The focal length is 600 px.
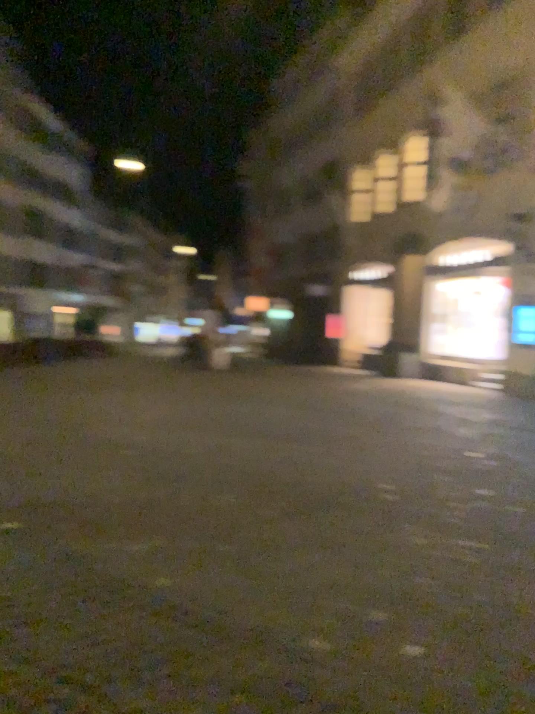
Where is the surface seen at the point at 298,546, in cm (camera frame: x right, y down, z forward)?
(21, 130, 397)

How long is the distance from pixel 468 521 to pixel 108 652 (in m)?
2.83

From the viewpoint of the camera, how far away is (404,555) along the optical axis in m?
3.87

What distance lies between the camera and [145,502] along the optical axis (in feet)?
15.7

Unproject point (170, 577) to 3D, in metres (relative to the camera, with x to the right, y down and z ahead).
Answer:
(-0.56, 1.32, 3.49)

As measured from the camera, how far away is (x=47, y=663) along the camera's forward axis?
2.64m

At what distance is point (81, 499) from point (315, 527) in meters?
1.89

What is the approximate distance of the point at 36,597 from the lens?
3258mm

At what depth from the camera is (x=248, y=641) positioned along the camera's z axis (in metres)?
2.83

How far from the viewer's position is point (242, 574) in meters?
3.54

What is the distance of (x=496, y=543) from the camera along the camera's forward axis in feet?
13.3

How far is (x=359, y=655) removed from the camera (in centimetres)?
274

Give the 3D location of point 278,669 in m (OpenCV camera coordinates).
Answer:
(0.05, 1.39, 2.62)

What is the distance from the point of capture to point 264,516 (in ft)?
14.9
